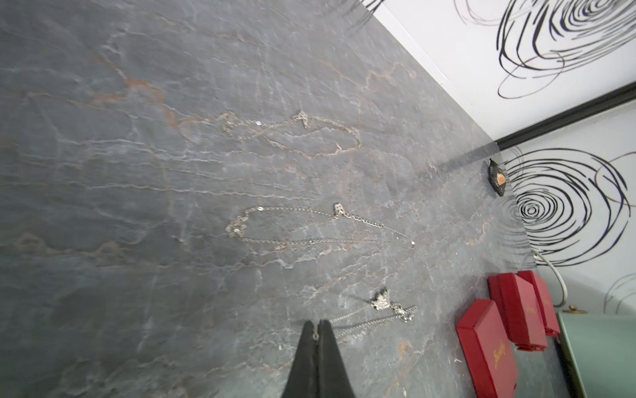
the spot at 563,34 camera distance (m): 0.434
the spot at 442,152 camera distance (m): 0.379
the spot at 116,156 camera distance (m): 0.108
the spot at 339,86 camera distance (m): 0.241
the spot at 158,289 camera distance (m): 0.104
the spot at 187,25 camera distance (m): 0.150
